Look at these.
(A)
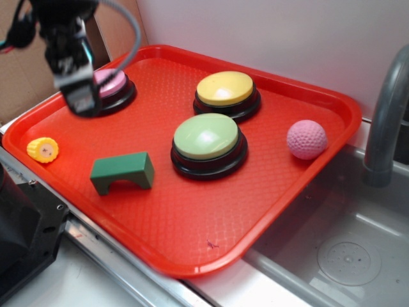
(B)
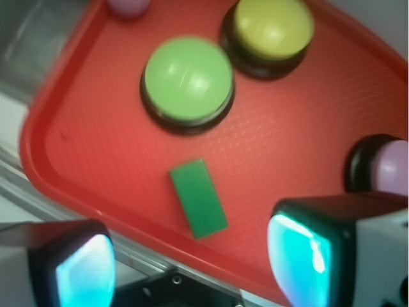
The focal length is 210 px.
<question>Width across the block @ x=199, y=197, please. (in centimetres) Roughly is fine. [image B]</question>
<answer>3 cm</answer>
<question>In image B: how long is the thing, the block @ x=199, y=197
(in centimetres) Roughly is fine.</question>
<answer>6 cm</answer>
